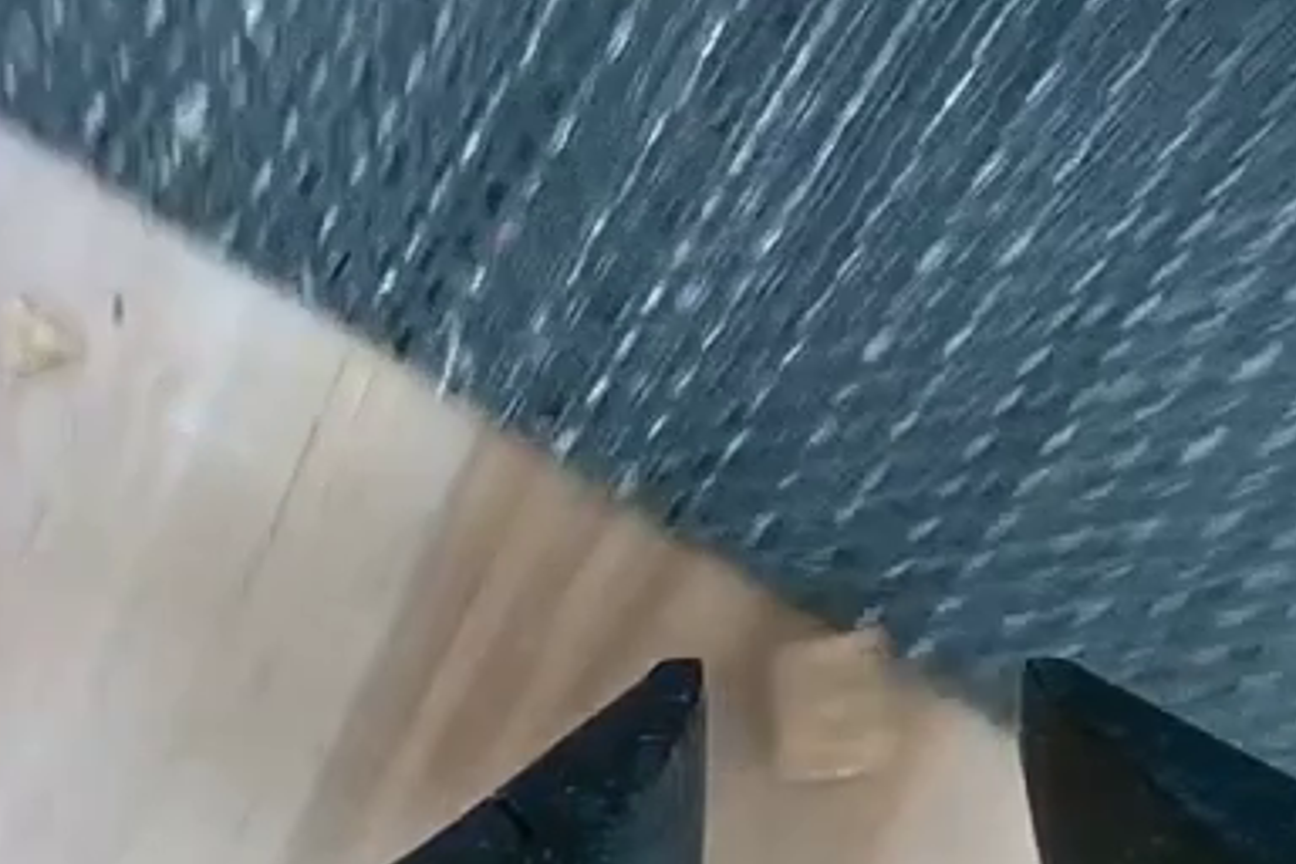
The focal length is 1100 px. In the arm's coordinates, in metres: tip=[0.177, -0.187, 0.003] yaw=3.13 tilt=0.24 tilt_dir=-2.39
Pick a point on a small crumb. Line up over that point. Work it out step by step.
Small crumb: pixel (831, 707)
Going straight down, the gripper lands at: (821, 649)
Gap right in the picture ≈ 0.002 m
Gap up in the picture ≈ -0.008 m
Picture right, in the arm's axes = (cos(yaw), sin(yaw)) = (cos(3.13), sin(3.13)) = (-1.000, 0.012)
Picture up, in the arm's axes = (-sin(yaw), cos(yaw)) = (-0.012, -1.000)
Move = gap right × picture right + gap up × picture up = 0.002 × (-1.000, 0.012) + (-0.008) × (-0.012, -1.000) = (-0.002, 0.008) m
Goal = tip + move = (0.177, -0.187) + (-0.002, 0.008) = (0.175, -0.179) m
Length of the move = √((-0.002)² + 0.008²) = 0.008 m
Lined up before moving (within 0.02 m)? 0.008 < 0.02, so yes
